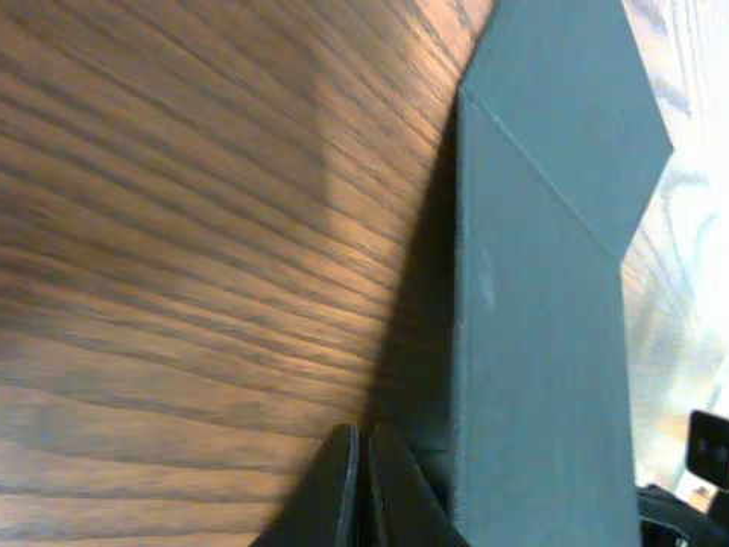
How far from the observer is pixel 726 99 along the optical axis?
35.0cm

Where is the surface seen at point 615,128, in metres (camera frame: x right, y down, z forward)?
(0.118, -0.068, 0.231)

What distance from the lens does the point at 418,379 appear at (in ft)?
0.618

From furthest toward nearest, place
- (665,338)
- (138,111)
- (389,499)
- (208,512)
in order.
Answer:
(665,338)
(208,512)
(138,111)
(389,499)

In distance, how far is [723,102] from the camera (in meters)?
0.347

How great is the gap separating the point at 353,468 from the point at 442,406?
0.140 metres

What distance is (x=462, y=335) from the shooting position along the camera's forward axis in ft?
0.429

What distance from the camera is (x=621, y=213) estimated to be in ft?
0.895

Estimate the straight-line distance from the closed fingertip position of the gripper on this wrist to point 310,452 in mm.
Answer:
70

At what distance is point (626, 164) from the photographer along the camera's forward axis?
255 millimetres

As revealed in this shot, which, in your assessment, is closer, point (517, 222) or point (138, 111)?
point (138, 111)

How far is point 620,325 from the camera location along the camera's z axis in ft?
0.910

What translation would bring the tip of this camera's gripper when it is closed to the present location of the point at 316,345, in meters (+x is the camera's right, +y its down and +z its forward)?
(-0.012, -0.013, 0.049)

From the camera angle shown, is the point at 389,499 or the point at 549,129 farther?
the point at 549,129

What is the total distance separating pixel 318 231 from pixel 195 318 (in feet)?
0.126

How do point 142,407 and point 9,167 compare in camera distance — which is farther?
point 142,407

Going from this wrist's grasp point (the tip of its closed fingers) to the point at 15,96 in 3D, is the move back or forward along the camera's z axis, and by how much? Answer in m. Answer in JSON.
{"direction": "back", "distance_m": 0.018}

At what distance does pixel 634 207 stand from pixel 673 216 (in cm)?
9.3

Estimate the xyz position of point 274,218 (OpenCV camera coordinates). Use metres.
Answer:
(-0.022, -0.013, 0.120)

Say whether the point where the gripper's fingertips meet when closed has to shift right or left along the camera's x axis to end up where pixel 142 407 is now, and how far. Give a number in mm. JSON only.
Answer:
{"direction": "left", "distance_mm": 49}

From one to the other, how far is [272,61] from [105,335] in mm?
67

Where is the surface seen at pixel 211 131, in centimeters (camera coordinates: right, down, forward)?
(-3.2, -2.9, 10.2)

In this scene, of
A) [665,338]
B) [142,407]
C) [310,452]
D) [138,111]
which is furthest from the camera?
[665,338]

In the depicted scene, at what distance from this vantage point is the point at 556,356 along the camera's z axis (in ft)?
0.604

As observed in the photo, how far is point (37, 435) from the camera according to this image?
9.7 centimetres

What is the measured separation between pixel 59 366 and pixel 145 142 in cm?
4.7

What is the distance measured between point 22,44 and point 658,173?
317mm
